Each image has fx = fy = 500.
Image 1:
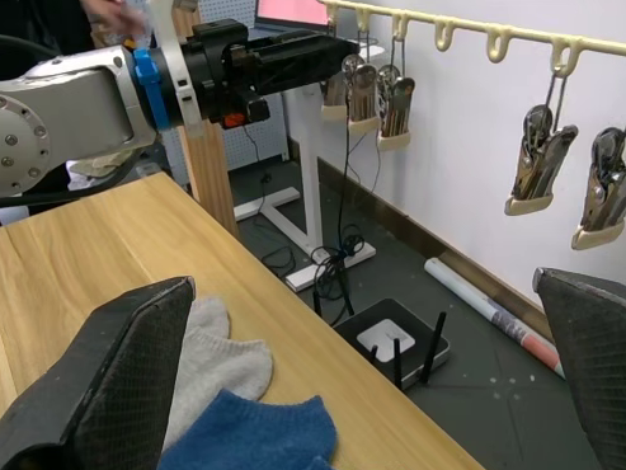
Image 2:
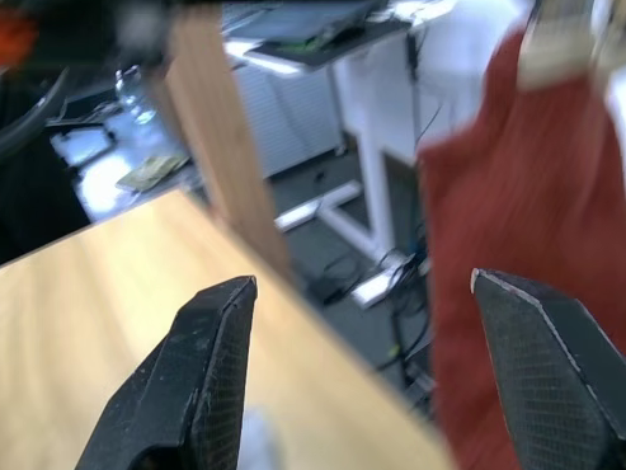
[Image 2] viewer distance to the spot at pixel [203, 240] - 41.3 centimetres
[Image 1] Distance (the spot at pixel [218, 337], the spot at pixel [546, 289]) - 34.8 centimetres
